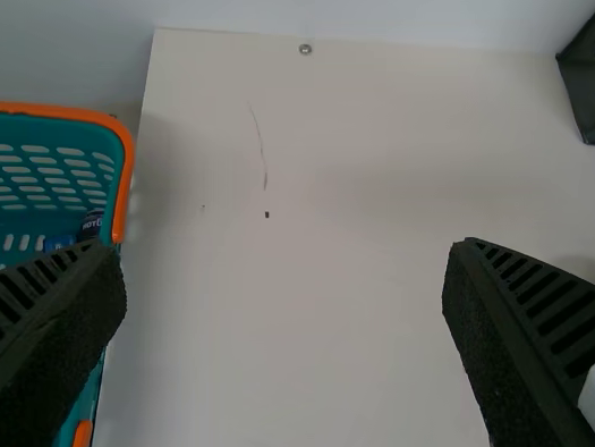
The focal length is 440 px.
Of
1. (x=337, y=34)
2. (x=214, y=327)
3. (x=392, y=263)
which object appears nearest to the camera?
(x=214, y=327)

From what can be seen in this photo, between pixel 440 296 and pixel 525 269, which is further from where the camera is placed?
pixel 440 296

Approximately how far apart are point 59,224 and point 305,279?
330 millimetres

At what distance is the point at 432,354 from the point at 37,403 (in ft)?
1.155

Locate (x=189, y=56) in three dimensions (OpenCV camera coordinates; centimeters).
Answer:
(-11.8, -18.4, 48.4)

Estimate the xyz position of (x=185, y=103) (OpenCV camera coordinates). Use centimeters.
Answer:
(-11.6, -12.4, 46.1)

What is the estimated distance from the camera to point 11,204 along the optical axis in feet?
1.698

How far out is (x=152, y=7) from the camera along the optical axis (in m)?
0.468

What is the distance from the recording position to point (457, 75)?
1.652 feet

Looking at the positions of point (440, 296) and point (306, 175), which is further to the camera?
point (306, 175)

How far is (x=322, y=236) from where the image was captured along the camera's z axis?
41.6 centimetres

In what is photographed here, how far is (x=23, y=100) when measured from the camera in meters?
0.595

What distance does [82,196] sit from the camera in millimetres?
508

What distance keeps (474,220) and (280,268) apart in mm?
199

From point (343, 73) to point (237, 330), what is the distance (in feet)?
0.991

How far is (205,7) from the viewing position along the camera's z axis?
1.537 ft

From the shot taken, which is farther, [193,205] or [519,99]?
[519,99]

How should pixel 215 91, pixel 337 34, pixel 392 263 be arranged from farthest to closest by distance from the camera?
pixel 337 34 > pixel 215 91 > pixel 392 263

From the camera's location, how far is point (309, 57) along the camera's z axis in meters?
0.497

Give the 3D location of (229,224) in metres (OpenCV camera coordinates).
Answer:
(-0.063, 0.000, 0.414)

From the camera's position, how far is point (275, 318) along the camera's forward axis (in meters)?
0.384

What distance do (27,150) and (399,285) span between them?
38.0 cm

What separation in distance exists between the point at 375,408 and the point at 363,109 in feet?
0.977
